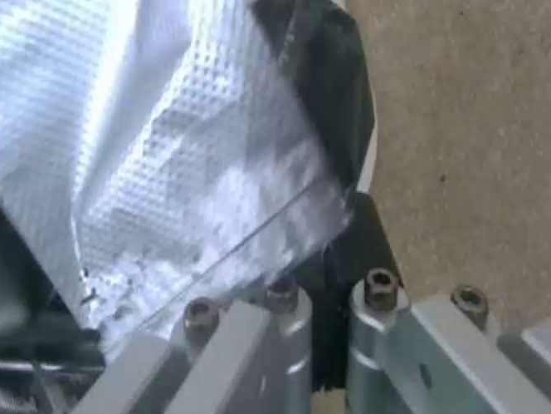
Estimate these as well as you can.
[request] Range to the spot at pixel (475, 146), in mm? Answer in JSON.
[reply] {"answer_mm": 322}
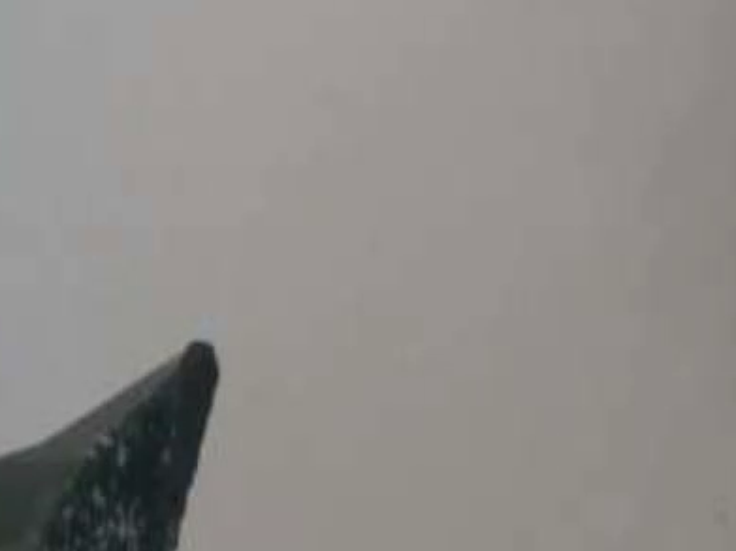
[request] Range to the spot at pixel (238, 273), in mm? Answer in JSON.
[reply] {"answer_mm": 547}
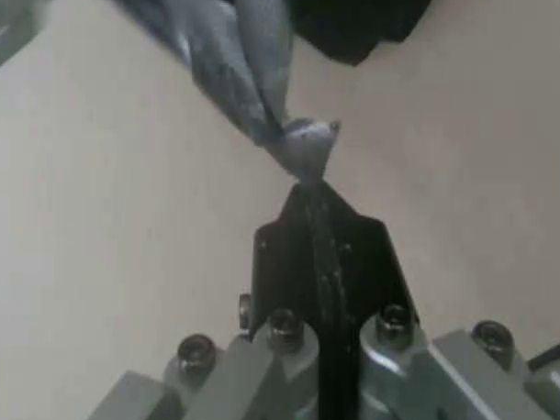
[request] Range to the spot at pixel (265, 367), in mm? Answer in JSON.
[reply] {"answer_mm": 82}
